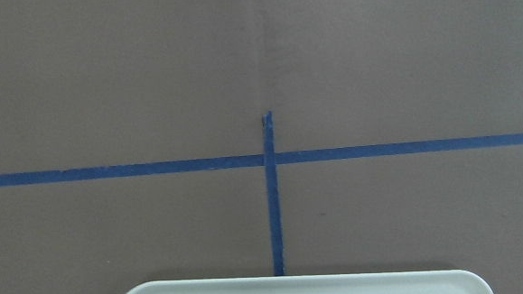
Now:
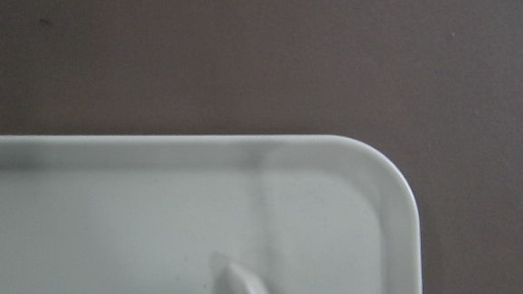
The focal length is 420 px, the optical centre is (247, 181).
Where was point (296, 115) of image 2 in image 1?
[438, 257]
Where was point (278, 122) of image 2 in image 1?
[430, 260]
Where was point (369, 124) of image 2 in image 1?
[470, 260]
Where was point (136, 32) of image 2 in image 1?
[365, 219]
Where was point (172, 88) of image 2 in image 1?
[382, 245]
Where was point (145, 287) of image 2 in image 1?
out of view
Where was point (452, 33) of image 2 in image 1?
[506, 215]
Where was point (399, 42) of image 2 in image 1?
[482, 220]
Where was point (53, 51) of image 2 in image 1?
[328, 229]
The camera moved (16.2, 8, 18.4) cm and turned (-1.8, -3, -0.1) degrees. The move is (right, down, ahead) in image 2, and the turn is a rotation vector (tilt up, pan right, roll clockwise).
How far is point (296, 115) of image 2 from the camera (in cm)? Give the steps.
Match in image 1: (438, 257)
Lens distortion: small
With the camera's turn undone = (438, 257) rotated by (1.8, 3, 0.1) degrees = (464, 246)
Parallax in x = 464 - 296 = 168 px
Pixels from centre = 464 - 247 = 217 px
Depth = (focal length * move right - pixels from centre * move ahead) / parallax = (420 * 16.2 - 217 * 18.4) / 168 = (6804 - 3992.8) / 168 = 2811.2 / 168 = 16.7 cm
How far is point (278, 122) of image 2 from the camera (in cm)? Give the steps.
Match in image 1: (430, 260)
Lens distortion: small
With the camera's turn undone = (430, 260) rotated by (1.8, 3, 0.1) degrees = (456, 249)
Parallax in x = 456 - 278 = 178 px
Pixels from centre = 456 - 247 = 209 px
Depth = (focal length * move right - pixels from centre * move ahead) / parallax = (420 * 16.2 - 209 * 18.4) / 178 = (6804 - 3845.6) / 178 = 2958.4 / 178 = 16.6 cm
